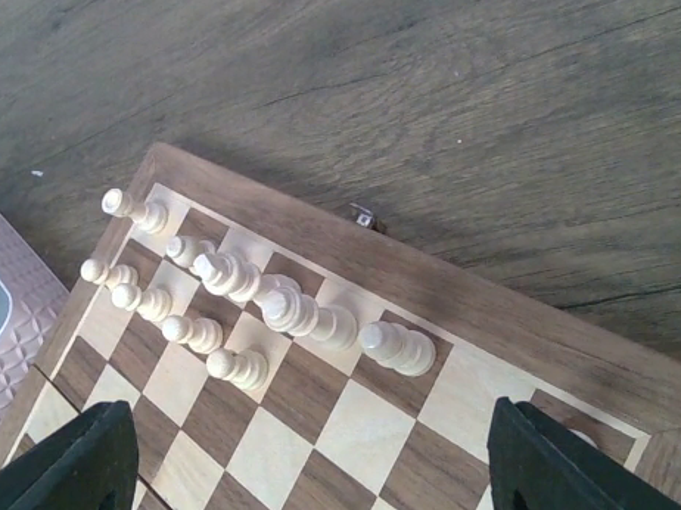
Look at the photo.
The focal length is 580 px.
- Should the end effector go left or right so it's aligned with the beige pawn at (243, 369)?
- left
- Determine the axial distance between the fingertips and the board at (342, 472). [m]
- 0.082 meters
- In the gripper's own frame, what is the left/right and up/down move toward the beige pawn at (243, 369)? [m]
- left 0.027 meters / down 0.078 meters
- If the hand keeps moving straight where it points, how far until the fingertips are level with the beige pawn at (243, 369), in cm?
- 11.5 centimeters
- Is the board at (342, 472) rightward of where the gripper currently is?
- yes
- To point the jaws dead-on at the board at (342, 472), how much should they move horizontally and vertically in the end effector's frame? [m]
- right 0.012 meters / down 0.099 meters
